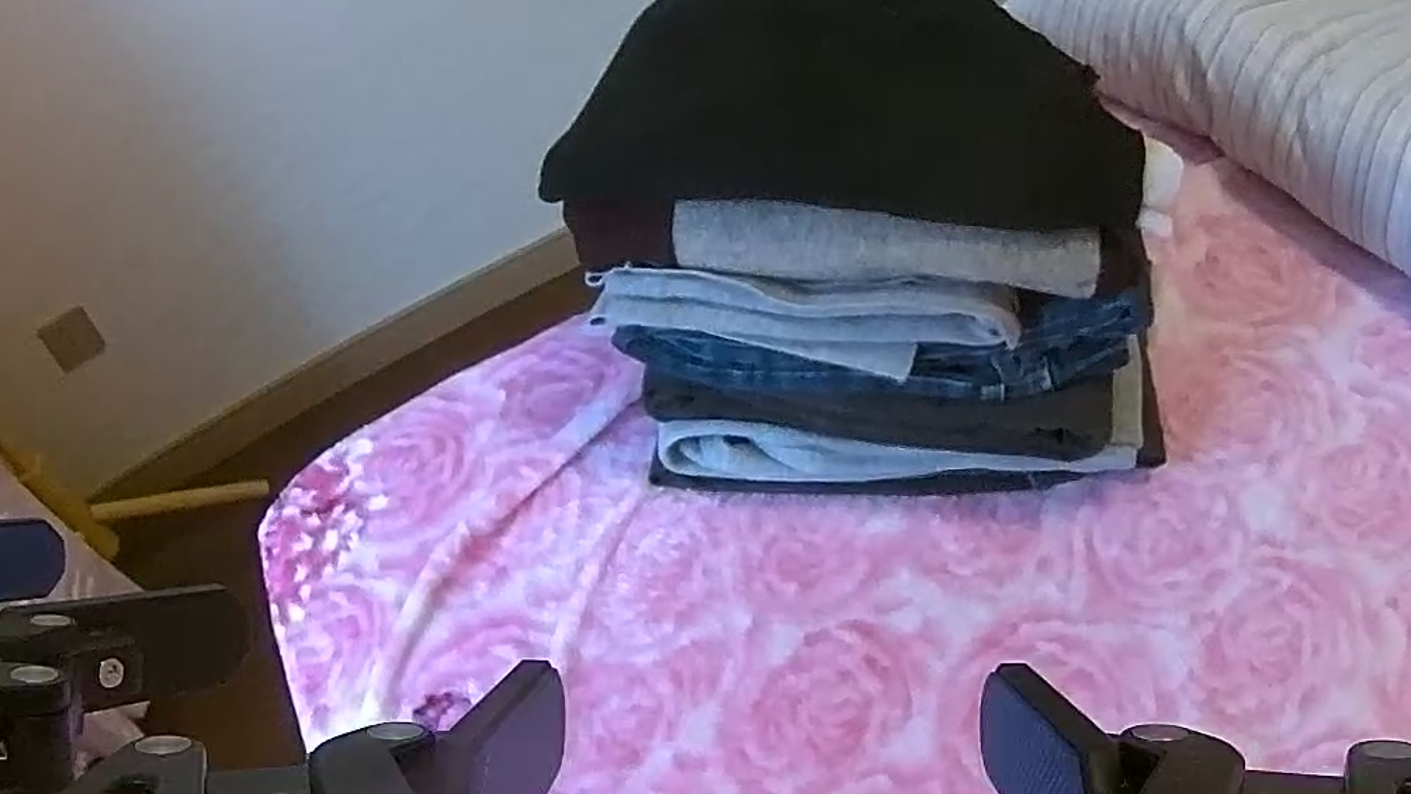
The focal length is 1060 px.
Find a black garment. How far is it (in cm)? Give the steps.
Location: (1068, 420)
Opposite edges: (648, 413), (1110, 417)
Span in pixels = √((1110 - 648)² + (417 - 413)²) = 462 px
Actual span ≈ 24.9 cm
Distance from the camera = focal length · actual span / span in pixels = 1060 · 24.9 / 462 = 57.1 cm
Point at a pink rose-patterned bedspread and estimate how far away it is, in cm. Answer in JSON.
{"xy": [1356, 548], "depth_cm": 54.2}
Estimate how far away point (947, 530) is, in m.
0.598
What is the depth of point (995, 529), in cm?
59.3
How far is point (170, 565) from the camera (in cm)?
152.4
